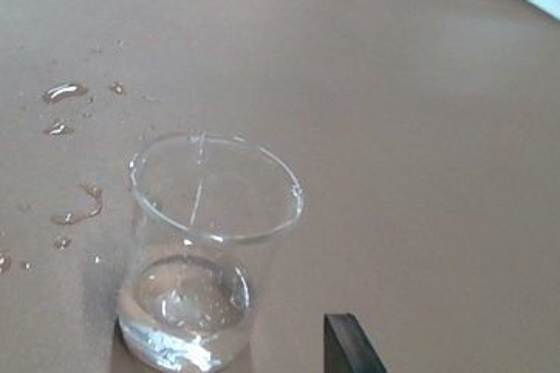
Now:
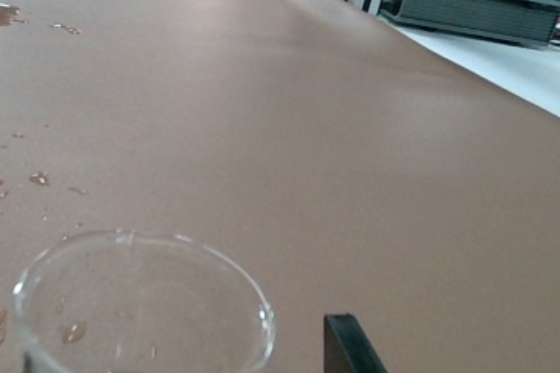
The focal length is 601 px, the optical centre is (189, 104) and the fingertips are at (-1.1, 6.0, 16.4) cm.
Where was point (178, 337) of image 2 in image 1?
[234, 210]
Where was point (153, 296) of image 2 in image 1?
[217, 181]
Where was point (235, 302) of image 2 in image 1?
[276, 185]
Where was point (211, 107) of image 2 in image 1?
[262, 26]
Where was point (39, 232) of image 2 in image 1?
[120, 132]
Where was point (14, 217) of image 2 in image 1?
[100, 119]
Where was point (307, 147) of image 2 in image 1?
[348, 66]
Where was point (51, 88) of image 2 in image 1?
[121, 7]
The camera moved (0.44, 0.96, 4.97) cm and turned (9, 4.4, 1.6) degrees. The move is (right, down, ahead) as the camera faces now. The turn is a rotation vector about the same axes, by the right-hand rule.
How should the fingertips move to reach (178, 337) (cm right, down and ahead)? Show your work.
Match in image 1: (234, 210)
Lens distortion: small, but the point shifts too little to triangulate reliably
Depth by eye ≈ 19.7 cm
Right of the camera = (x − centre x) × depth / focal length = (178 − 189) × 19.7 / 601 = -0.4 cm
Down from the camera = (y − centre y) × depth / focal length = (337 − 104) × 19.7 / 601 = 7.6 cm
From the fingertips = (right, down, depth) − fingertips = (-0.4, 7.6, 19.7) − (-1.1, 6.0, 16.4) = (0.7, 1.6, 3.3) cm
Is that point where the fingertips would close? no
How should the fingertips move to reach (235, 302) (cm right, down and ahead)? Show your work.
Match in image 1: (276, 185)
Lens distortion: small, but the point shifts too little to triangulate reliably
Depth by eye ≈ 21.8 cm
Right of the camera = (x − centre x) × depth / focal length = (235 − 189) × 21.8 / 601 = 1.7 cm
Down from the camera = (y − centre y) × depth / focal length = (302 − 104) × 21.8 / 601 = 7.2 cm
From the fingertips = (right, down, depth) − fingertips = (1.7, 7.2, 21.8) − (-1.1, 6.0, 16.4) = (2.8, 1.2, 5.4) cm
Is that point where the fingertips would close? no
